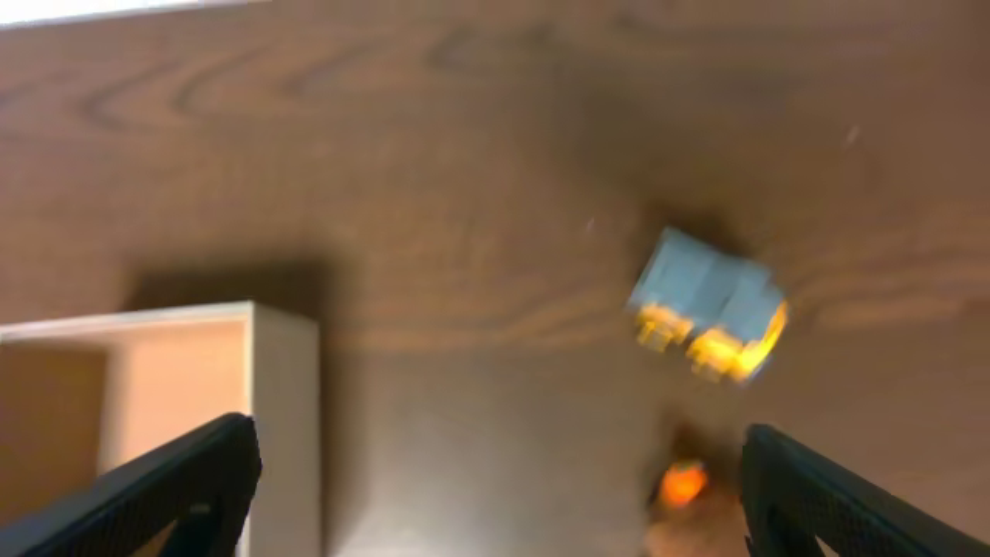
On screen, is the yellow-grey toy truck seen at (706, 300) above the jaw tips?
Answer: yes
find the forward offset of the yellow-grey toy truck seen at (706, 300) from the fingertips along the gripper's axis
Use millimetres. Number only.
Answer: 208
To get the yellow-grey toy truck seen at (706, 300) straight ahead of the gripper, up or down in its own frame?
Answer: down
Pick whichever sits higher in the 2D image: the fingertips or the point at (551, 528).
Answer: the fingertips
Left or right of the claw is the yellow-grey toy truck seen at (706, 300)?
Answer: right
